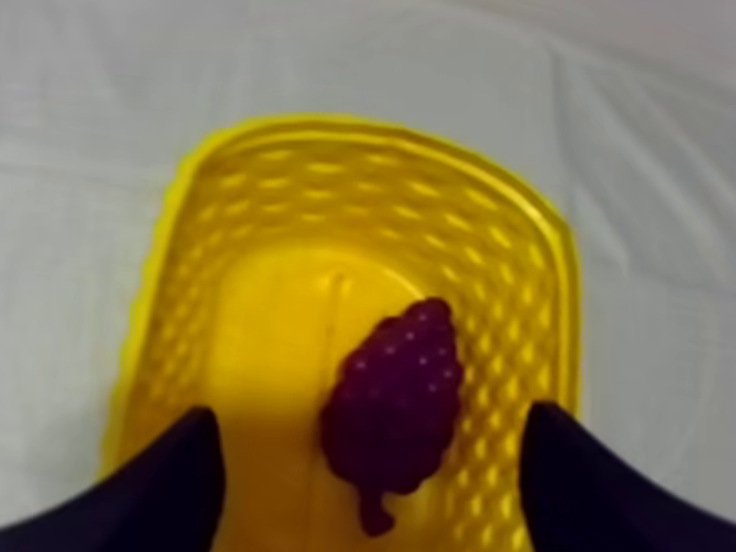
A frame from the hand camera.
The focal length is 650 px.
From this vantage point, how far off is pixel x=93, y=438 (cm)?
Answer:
Somewhere near 30.0 centimetres.
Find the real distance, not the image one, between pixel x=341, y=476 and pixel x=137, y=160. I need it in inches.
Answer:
Best guess: 8.3 inches.
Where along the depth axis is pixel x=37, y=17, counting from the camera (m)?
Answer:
I'd estimate 0.379 metres.
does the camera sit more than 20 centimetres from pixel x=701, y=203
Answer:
Yep.
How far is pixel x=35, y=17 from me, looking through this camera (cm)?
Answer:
Approximately 37.8 centimetres.
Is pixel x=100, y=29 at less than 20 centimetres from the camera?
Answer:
Nope.
